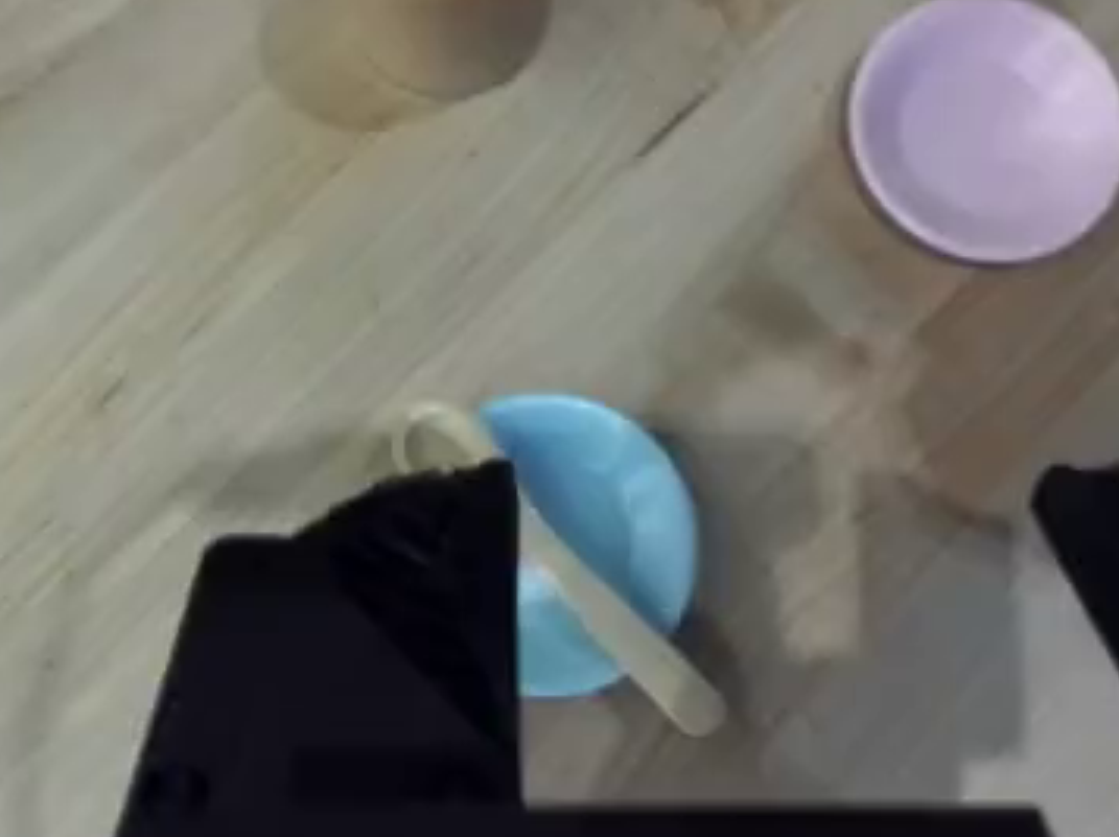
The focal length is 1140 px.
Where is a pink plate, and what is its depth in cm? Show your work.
Position in the image: (985, 92)
Endpoints: (890, 28), (1089, 227)
Apparent size = √((1089 − 890)² + (227 − 28)²) = 281 px
Real size ≈ 7.9 cm
Depth = focal length × real size / apparent size = 1140 × 7.9 / 281 = 32.0 cm
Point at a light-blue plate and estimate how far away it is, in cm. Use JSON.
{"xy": [597, 471], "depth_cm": 30.6}
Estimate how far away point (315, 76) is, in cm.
32.9
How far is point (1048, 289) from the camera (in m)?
0.326
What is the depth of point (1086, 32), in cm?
34.0
